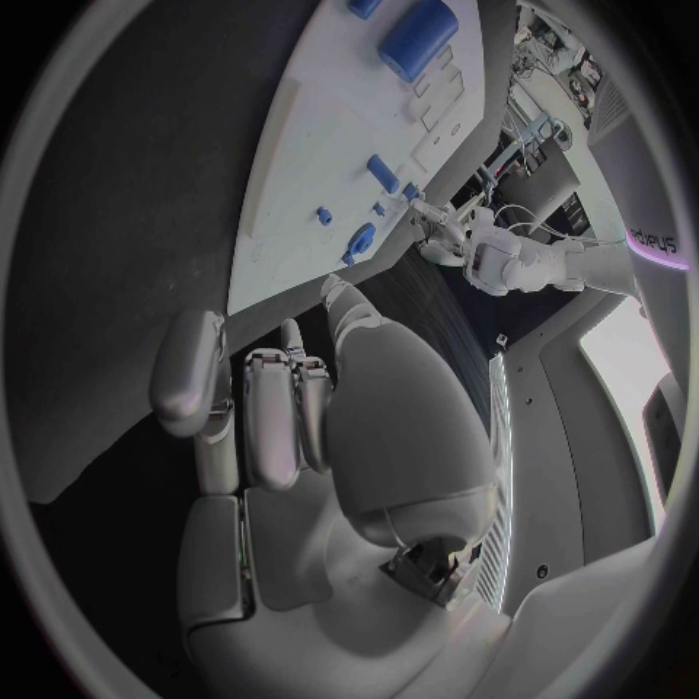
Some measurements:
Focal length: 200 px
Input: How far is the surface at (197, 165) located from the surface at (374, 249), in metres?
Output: 0.429 m or so.
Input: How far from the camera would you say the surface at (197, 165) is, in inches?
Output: Looks like 3.2 in.
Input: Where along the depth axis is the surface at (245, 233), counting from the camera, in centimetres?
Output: That's 14.7 cm.
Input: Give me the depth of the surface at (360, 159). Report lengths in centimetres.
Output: 15.6 cm from the camera.
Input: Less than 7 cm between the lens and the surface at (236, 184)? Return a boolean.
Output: False
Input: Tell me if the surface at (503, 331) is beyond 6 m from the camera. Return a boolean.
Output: False
